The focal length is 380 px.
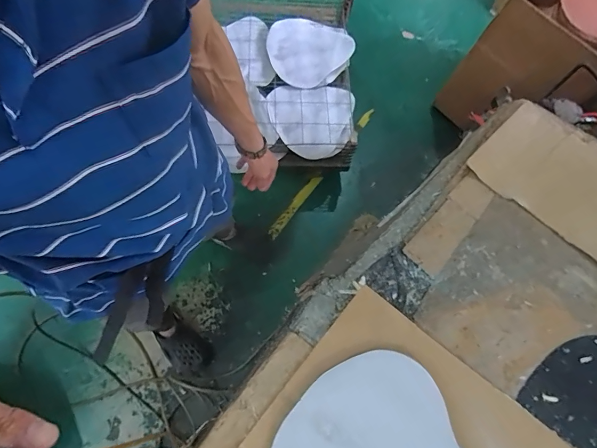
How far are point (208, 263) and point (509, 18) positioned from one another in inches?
57.82

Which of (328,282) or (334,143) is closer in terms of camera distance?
(328,282)

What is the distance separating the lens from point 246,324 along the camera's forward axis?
1386 millimetres

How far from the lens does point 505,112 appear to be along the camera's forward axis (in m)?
0.933

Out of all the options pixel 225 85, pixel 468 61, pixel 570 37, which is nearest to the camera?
pixel 225 85

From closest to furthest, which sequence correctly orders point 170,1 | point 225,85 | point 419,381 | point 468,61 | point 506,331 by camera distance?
point 170,1, point 225,85, point 419,381, point 506,331, point 468,61

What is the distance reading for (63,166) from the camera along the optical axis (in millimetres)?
303

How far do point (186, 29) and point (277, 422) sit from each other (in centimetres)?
57.3

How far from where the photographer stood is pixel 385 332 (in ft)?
2.258

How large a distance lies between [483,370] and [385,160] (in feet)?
3.732

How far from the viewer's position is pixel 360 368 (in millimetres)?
629

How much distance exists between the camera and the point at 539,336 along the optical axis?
0.695m

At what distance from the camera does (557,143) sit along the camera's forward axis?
2.783 ft

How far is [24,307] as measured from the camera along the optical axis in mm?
1156

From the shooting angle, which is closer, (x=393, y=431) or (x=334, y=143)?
(x=393, y=431)

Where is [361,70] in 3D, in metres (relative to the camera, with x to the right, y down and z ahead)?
(0.316, -0.769, 1.881)

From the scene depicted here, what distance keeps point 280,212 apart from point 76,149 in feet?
4.139

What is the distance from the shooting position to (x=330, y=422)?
1.936 feet

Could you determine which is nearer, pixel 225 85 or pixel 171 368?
pixel 225 85

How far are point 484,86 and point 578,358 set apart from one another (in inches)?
48.47

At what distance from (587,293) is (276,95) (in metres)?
1.175

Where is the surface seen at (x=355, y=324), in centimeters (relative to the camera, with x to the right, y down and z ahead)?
(10.6, 18.6, 70.0)

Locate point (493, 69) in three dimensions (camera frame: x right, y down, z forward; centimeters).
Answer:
(78.5, -62.2, 151.1)
